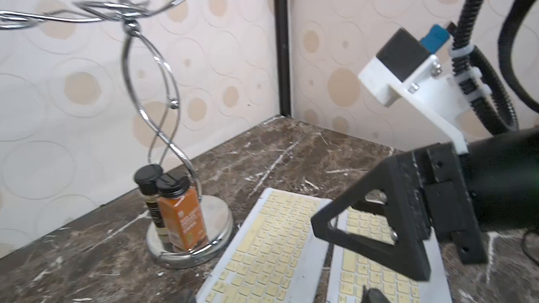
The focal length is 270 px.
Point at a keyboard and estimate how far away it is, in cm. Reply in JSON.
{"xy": [258, 287], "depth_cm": 36.1}
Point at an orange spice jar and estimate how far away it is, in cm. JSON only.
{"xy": [179, 201], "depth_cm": 36.3}
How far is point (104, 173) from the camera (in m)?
0.572
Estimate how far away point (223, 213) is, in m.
0.467
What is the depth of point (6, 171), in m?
0.454
